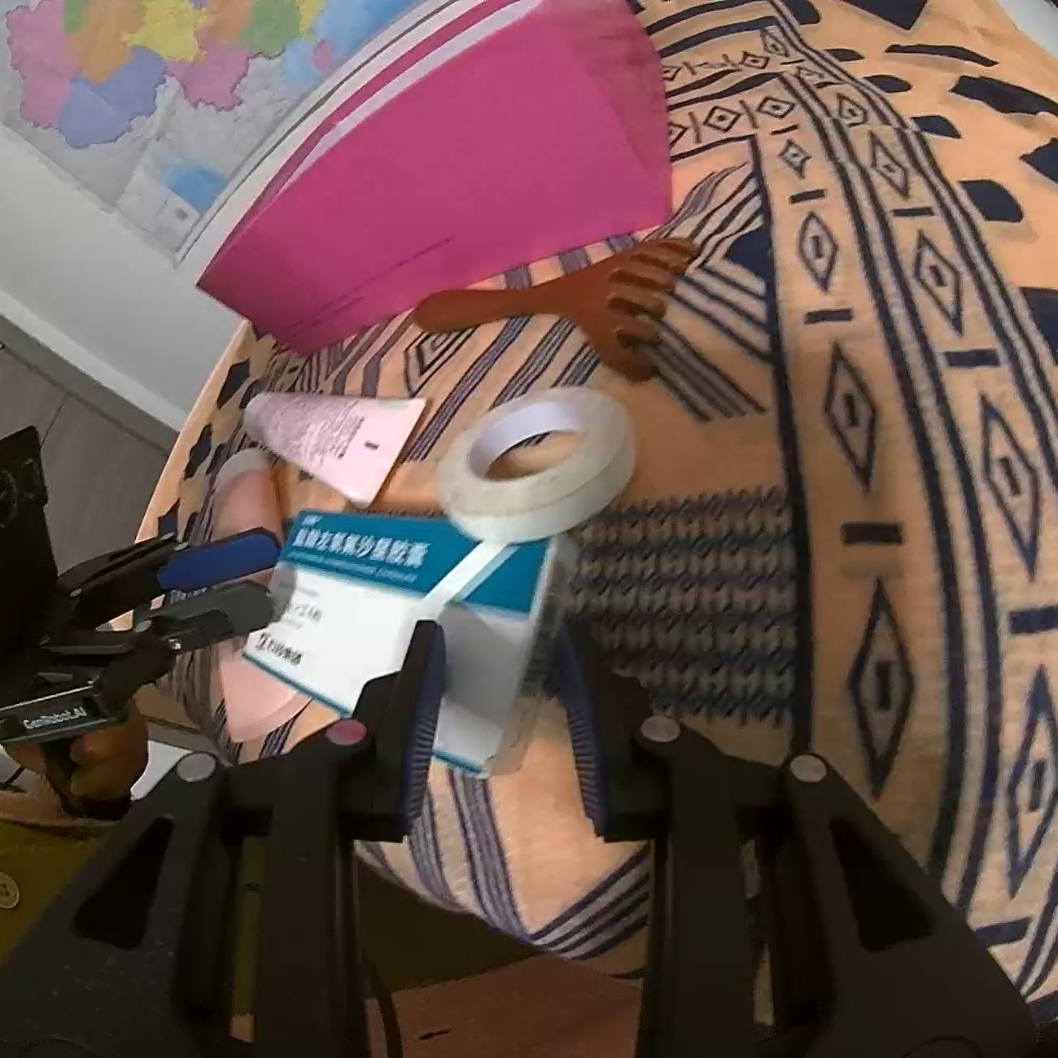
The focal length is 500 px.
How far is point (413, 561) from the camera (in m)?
0.148
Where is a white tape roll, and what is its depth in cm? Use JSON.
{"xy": [540, 504], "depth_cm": 12.5}
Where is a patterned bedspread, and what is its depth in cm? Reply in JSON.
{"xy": [884, 541], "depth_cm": 8.8}
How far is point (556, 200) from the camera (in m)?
0.182
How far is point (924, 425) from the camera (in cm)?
8.9
